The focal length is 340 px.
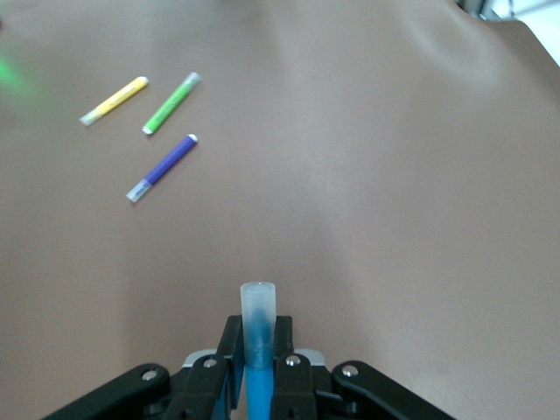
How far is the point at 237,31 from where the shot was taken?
0.610m

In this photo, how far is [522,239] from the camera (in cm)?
35.4

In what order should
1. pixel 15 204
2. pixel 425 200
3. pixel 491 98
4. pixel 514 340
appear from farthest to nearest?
pixel 15 204 > pixel 491 98 > pixel 425 200 > pixel 514 340

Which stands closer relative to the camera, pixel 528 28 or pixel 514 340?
pixel 514 340

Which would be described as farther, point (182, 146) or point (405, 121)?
point (182, 146)

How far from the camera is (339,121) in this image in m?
0.473

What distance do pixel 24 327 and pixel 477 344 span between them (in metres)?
0.539

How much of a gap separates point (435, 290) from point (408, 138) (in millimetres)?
197

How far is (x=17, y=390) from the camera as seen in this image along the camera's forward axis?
1.328 ft

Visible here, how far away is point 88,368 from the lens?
397mm

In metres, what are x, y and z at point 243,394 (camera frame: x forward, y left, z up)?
(0.278, 0.032, -0.151)

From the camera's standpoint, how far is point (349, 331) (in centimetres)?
35.3

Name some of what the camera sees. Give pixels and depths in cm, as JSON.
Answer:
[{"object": "blue marker", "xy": [257, 332], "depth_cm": 15.0}]

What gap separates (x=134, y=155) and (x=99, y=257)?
0.552ft

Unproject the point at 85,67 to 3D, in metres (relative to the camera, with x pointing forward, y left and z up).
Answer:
(0.666, 0.391, 0.285)

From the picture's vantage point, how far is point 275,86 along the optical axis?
0.530m

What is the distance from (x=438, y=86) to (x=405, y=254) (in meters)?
0.249

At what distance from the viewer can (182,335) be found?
1.280ft
